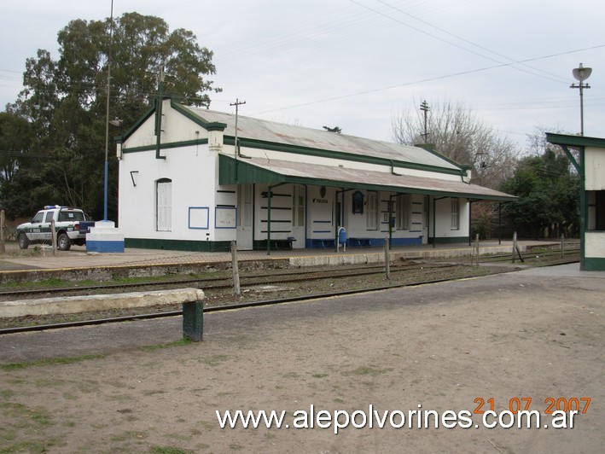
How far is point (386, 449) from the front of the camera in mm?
4683

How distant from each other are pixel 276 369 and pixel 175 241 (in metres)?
19.7

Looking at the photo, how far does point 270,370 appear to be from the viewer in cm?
647

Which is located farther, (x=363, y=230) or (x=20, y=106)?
(x=20, y=106)

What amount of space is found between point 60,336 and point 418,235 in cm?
2828

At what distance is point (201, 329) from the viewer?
7.59 metres

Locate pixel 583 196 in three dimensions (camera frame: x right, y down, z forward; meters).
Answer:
(8.82, -0.95, 18.93)

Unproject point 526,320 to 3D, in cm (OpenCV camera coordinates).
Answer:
(366, 153, 986)

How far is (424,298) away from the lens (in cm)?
1244

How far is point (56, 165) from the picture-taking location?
44.5 m

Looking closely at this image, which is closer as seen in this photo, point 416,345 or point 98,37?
point 416,345

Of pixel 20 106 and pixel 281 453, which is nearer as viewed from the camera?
pixel 281 453

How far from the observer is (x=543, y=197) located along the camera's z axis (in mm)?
42613

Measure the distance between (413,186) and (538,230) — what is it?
64.2 ft

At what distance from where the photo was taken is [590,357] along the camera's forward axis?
7.65 meters

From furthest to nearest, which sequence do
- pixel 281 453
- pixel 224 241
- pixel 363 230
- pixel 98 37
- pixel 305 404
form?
1. pixel 98 37
2. pixel 363 230
3. pixel 224 241
4. pixel 305 404
5. pixel 281 453

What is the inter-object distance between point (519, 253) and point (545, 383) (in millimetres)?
17437

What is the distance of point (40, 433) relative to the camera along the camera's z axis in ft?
14.4

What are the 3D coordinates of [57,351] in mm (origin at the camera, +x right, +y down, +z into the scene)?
(-2803, 1421, 6904)

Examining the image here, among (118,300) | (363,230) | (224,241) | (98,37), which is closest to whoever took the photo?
(118,300)

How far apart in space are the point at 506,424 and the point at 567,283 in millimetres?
11342

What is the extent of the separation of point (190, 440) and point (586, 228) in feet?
58.2

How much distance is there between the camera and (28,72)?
4798 cm
